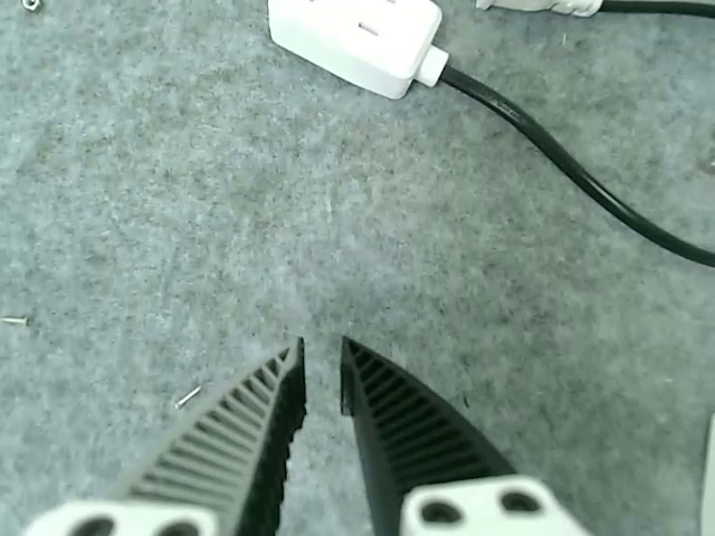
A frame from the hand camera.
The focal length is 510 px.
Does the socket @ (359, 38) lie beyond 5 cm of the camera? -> Yes.
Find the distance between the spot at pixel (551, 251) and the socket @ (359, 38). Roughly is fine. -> 8 cm.
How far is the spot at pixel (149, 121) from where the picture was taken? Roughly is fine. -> 15 cm.
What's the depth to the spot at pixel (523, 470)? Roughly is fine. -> 14 cm.
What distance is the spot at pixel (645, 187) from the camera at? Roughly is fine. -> 15 cm.
